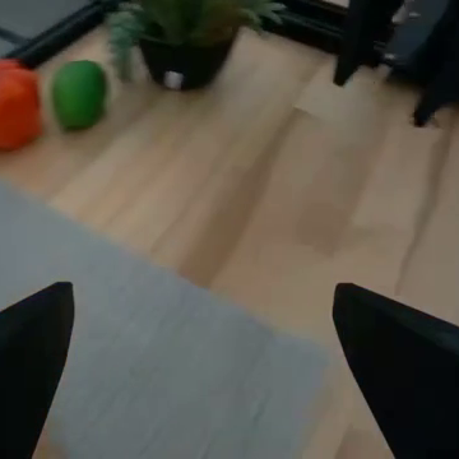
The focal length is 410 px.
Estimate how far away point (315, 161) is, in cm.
36.4
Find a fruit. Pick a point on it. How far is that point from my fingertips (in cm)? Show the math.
Where the fingertips would meet: pixel (210, 305), depth ≈ 11.0 cm
Fruit: pixel (80, 80), depth ≈ 35.0 cm
Forward = object depth − fingertip depth = 35.0 − 11.0 = 24.0 cm
Right of the fingertips ≈ -8.8 cm
Down from the fingertips ≈ -14.9 cm
Straight-line distance = √(forward² + right² + down²) = √(24.0² + (-8.8)² + (-14.9)²) = 29.6 cm
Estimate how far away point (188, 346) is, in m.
0.26
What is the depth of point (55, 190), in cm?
33.2
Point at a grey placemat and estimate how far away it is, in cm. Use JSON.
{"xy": [190, 384], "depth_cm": 24.7}
